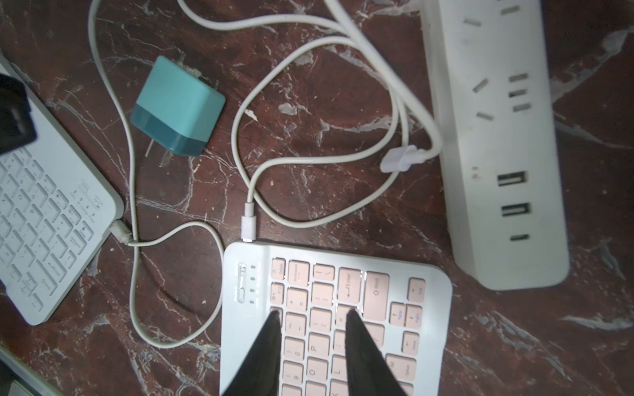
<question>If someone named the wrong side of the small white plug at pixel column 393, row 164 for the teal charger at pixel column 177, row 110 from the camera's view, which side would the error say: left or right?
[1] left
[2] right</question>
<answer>2</answer>
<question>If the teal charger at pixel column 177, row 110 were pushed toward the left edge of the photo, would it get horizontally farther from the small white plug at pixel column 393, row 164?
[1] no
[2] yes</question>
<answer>2</answer>
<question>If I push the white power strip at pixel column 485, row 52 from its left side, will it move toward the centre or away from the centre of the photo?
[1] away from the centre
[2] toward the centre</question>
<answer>1</answer>
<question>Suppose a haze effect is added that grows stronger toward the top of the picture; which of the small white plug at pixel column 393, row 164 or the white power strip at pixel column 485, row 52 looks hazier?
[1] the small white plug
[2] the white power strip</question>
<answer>2</answer>
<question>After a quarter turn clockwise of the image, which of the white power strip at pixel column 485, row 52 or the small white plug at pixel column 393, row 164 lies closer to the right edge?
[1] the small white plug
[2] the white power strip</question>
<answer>2</answer>
